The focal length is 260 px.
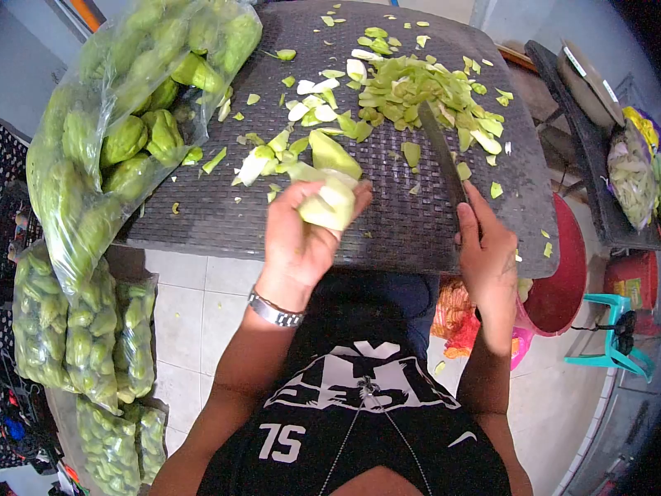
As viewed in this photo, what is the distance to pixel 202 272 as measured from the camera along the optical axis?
1015mm

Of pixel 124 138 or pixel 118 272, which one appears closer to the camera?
pixel 124 138

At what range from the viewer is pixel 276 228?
9.92 inches

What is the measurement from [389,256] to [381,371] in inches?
6.49

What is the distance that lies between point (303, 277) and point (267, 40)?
0.547m

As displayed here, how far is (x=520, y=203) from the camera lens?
1.222 feet

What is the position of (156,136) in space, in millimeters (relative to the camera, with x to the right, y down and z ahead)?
(-279, -186, 317)

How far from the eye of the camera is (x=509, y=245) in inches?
9.28

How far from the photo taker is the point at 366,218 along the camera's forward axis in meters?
0.370

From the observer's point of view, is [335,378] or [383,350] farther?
[383,350]

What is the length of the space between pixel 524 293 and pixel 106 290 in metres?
1.623

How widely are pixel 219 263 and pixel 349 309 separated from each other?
851 mm

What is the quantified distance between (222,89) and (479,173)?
49.5 centimetres

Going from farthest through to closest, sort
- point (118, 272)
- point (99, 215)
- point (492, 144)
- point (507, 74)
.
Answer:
point (118, 272)
point (507, 74)
point (492, 144)
point (99, 215)

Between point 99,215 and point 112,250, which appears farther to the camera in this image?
point 112,250

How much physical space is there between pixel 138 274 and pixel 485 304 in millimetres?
1231

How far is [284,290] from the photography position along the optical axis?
26.4 cm

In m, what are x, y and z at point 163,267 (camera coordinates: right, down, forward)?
(-0.761, 0.090, 0.993)

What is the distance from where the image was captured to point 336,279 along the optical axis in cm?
35.7

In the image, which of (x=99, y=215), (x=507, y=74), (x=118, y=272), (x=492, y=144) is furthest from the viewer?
(x=118, y=272)

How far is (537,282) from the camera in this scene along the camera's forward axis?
80.1cm

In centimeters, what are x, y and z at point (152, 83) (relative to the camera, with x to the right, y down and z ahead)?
(-26.8, -26.0, 26.2)

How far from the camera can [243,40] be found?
1.114 ft
